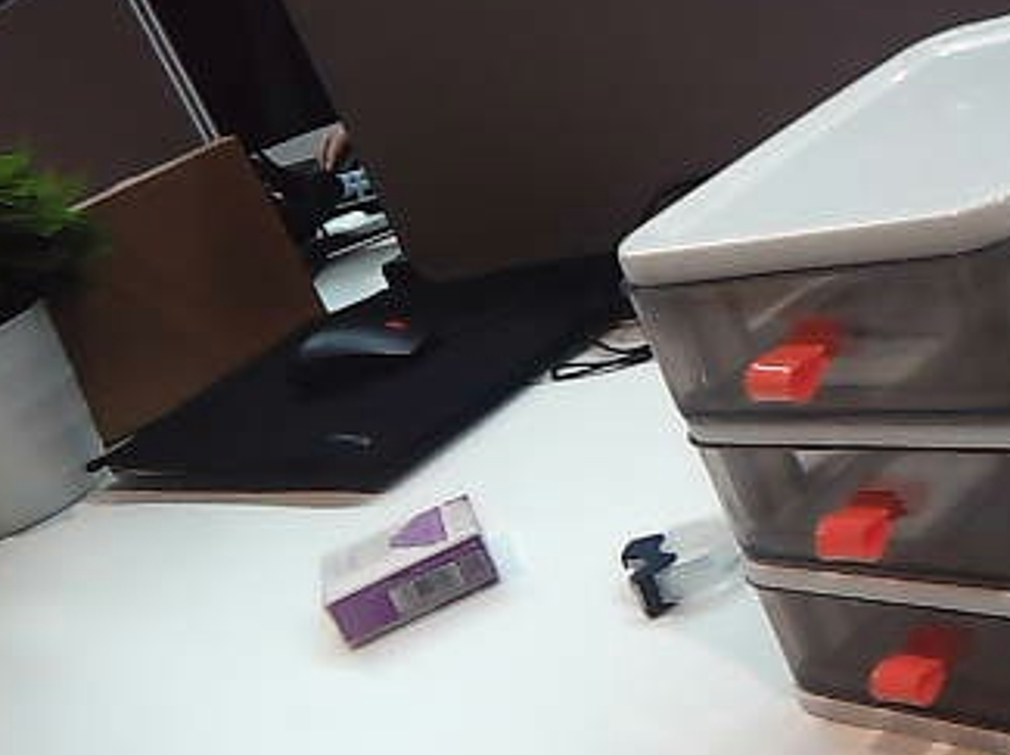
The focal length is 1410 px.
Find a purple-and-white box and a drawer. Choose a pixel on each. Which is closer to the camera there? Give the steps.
Purple-and-white box: pixel (411, 570), depth ≈ 62.4 cm
Drawer: pixel (999, 517), depth ≈ 35.2 cm
Comparison: 35.2 < 62.4
Answer: drawer
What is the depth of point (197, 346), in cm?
117.3
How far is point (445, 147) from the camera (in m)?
1.037
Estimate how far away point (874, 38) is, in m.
0.765
